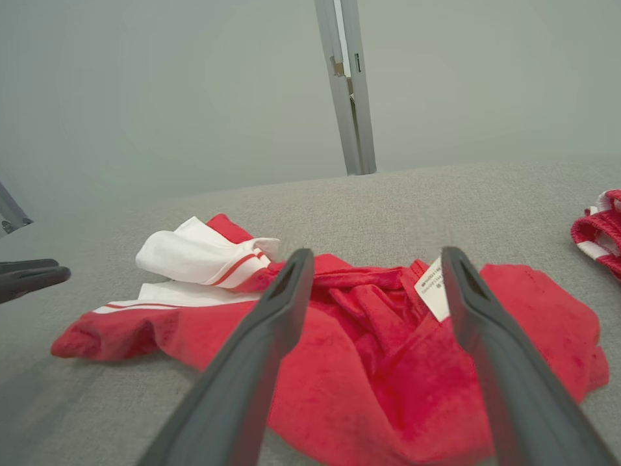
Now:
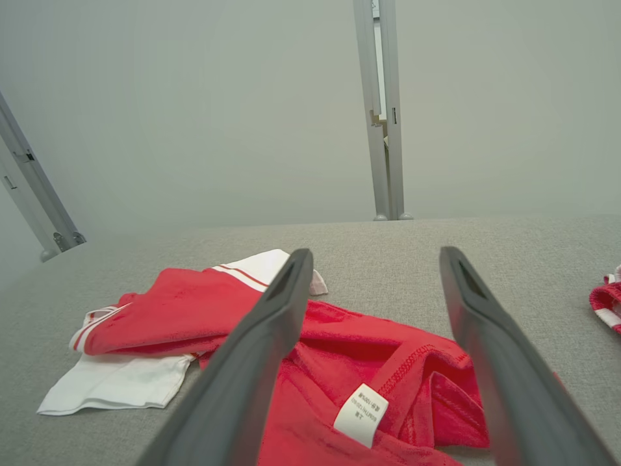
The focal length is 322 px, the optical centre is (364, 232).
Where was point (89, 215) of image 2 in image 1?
[36, 198]
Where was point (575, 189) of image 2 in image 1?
[550, 134]
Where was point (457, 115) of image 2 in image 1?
[425, 59]
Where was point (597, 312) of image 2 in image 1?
[580, 245]
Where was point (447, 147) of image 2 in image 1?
[417, 95]
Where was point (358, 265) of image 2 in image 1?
[322, 219]
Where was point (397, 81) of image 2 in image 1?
[358, 23]
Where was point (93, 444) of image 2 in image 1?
[24, 435]
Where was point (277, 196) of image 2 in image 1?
[239, 161]
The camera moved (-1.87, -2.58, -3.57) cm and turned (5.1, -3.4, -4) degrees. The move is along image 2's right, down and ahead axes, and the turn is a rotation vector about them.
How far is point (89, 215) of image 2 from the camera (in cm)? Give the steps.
In image 1: (36, 198)
Lens distortion: too large to triangulate
Depth by eye ≈ 97.0 cm
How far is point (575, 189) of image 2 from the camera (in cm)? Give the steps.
In image 1: (550, 134)
Lens distortion: small
With the camera's turn undone = (550, 134) rotated by (-5.1, 3.4, 4) degrees = (578, 175)
Disparity in y = 175 - 189 = -14 px
Pixels from centre = 175 - 232 = -57 px
Depth = (focal length · move down - pixels from centre · move ahead) / disparity = (322 · (-2.58) - (-57) · (-3.57)) / (-14) = (-830.76 - 203.49) / (-14) = -1034.25 / (-14) = 73.9 cm
